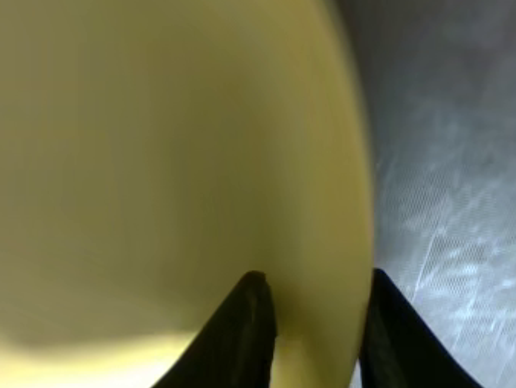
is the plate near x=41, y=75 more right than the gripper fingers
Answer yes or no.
No.
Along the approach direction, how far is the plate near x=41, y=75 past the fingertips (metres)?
Approx. 0.01 metres.
